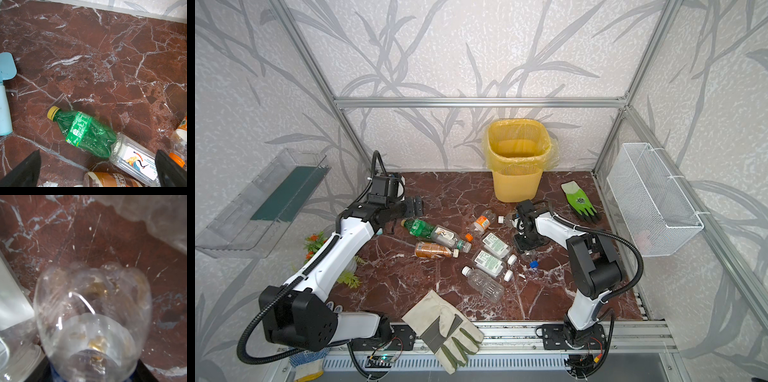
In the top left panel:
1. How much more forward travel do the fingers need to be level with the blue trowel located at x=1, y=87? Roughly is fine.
about 180 millimetres
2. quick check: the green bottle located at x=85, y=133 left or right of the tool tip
left
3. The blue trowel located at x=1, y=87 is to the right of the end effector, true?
nope
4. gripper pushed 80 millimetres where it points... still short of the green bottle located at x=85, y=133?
yep
